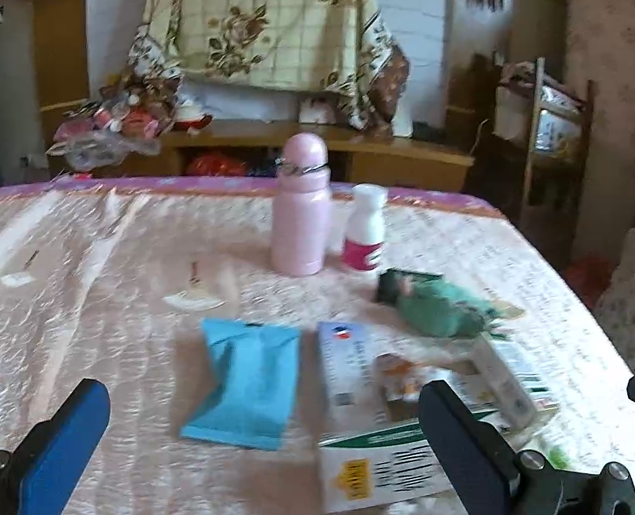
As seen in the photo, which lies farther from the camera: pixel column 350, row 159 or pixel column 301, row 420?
pixel column 350, row 159
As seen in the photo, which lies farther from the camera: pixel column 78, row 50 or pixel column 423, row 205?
pixel column 78, row 50
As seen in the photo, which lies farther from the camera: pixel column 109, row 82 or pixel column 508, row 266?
pixel column 109, row 82
